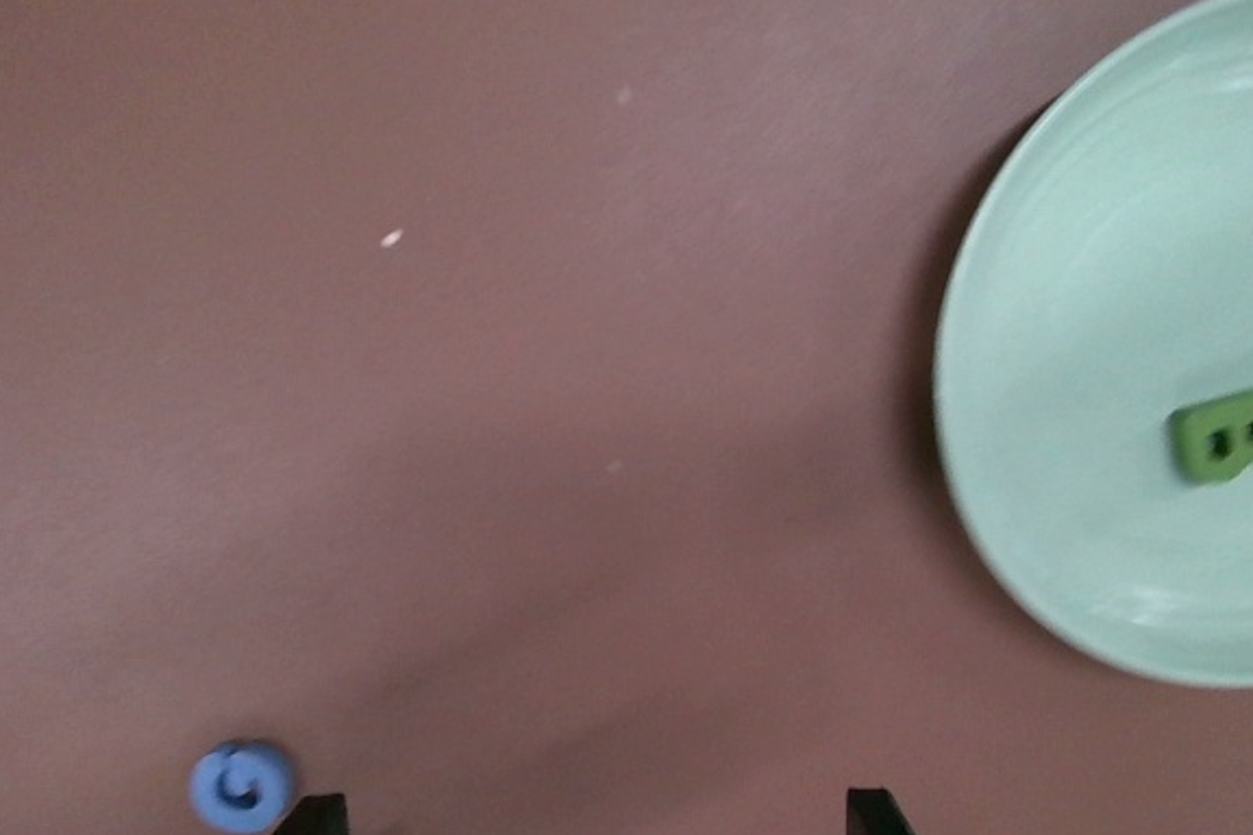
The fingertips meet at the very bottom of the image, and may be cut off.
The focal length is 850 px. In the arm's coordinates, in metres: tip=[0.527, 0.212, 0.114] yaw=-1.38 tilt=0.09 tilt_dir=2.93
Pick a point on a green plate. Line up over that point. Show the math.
Green plate: pixel (1040, 301)
Going straight down, the gripper lands at: (629, 608)
Error right in the image ≈ 0.127 m
Error up in the image ≈ 0.098 m
Image right, in the arm's axes = (cos(yaw), sin(yaw)) = (cos(-1.38), sin(-1.38)) = (0.190, -0.982)
Image up, in the arm's axes = (-sin(yaw), cos(yaw)) = (0.982, 0.190)
Move = error right · image right + error up · image up = 0.127 · (0.190, -0.982) + 0.098 · (0.982, 0.190) = (0.120, -0.106) m
Target = tip + move = (0.527, 0.212) + (0.120, -0.106) = (0.647, 0.106) m
Length of the move = √(0.120² + (-0.106)²) = 0.160 m
Lined up before the move (within 0.02 m)? 0.160 ≥ 0.02, so no
